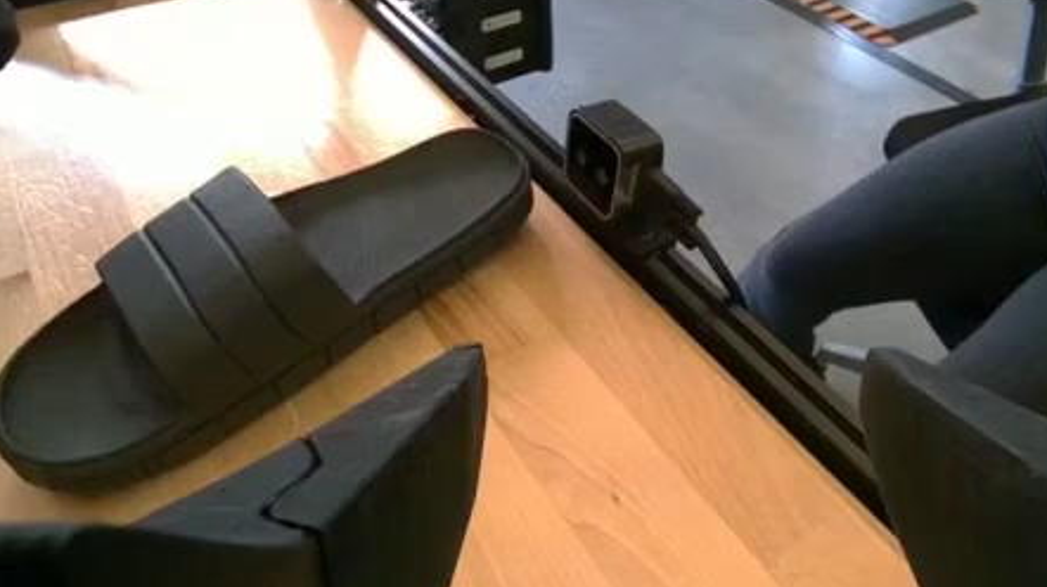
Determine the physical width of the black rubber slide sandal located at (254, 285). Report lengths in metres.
0.089
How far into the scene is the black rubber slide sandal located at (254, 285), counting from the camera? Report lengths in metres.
0.288
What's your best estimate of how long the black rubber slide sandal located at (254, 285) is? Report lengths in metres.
0.239
